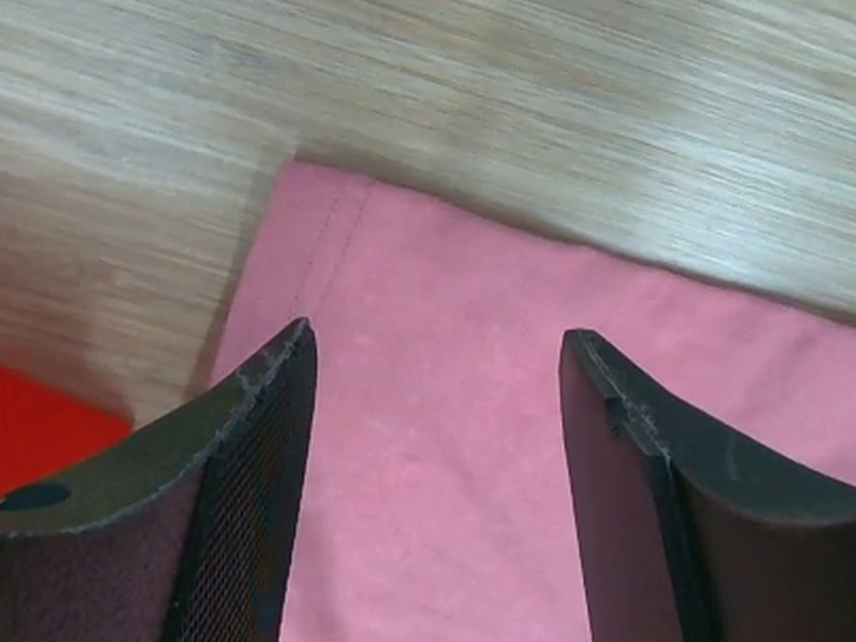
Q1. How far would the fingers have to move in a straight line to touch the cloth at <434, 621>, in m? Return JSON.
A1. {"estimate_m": 0.132}

